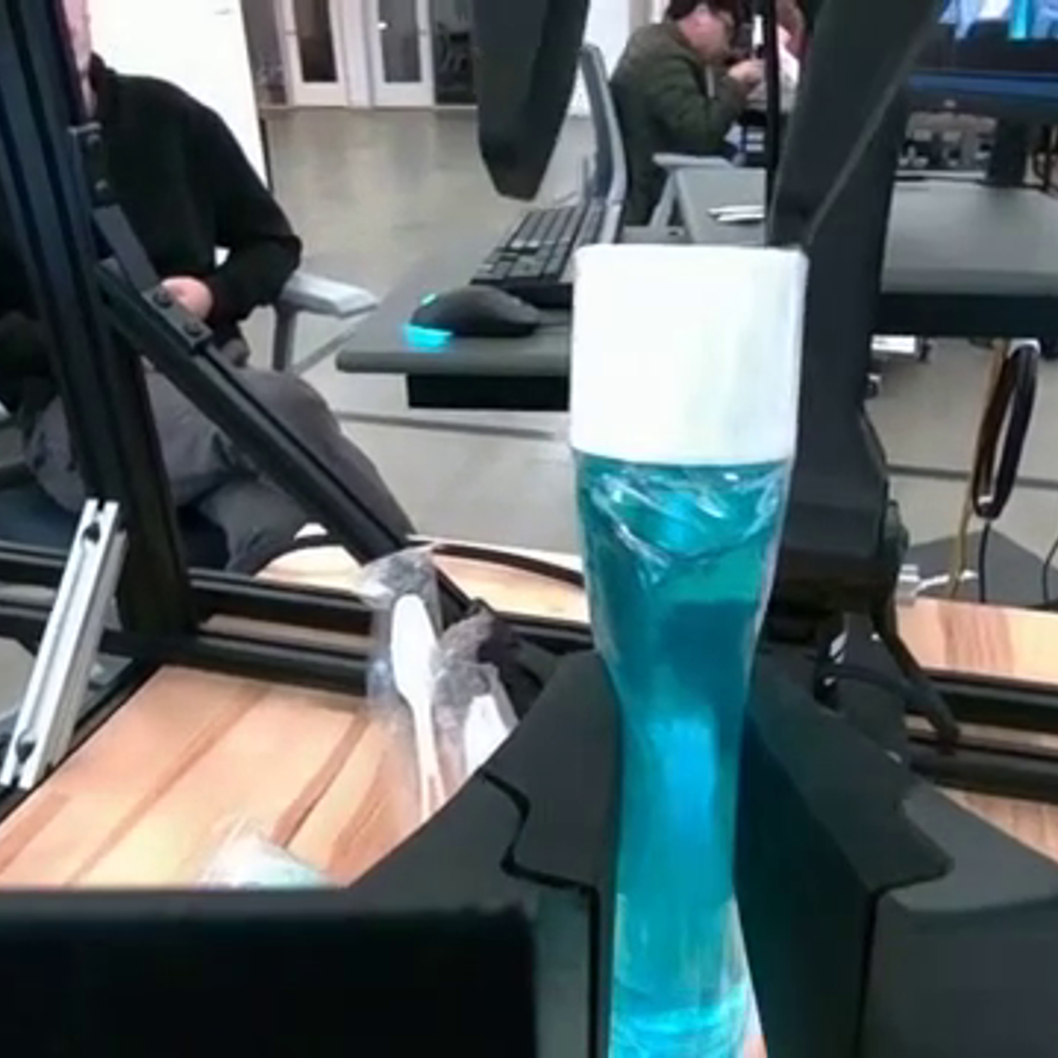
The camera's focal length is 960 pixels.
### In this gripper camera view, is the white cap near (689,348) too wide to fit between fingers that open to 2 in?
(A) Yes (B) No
(B) No

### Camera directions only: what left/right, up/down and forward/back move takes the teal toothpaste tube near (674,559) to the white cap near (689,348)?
right: 0.0 in / up: 0.7 in / back: 0.1 in

